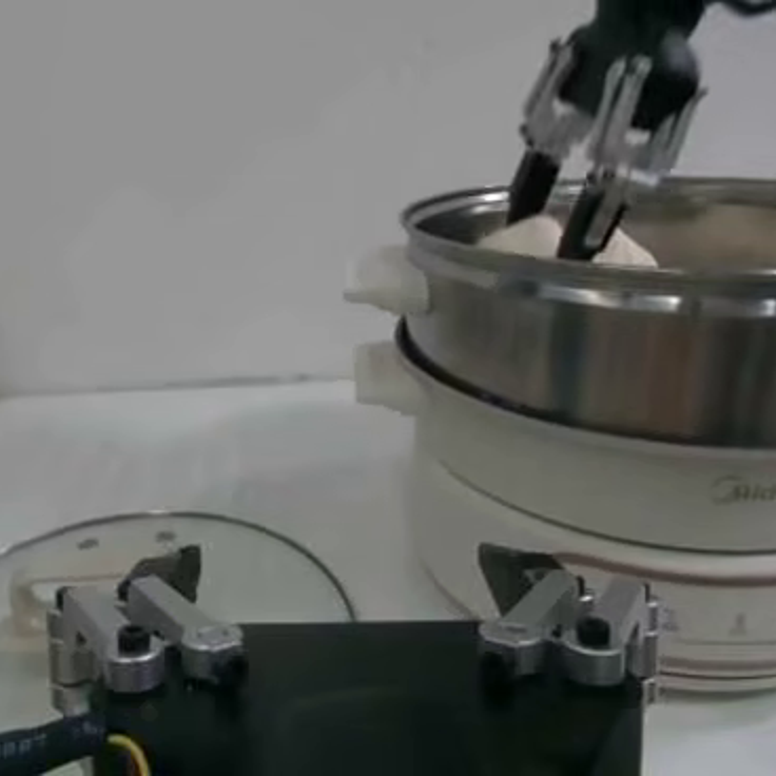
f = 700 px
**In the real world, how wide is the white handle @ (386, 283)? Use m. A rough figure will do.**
Around 0.04 meters.

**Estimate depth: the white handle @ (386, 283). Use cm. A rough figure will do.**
Around 37 centimeters.

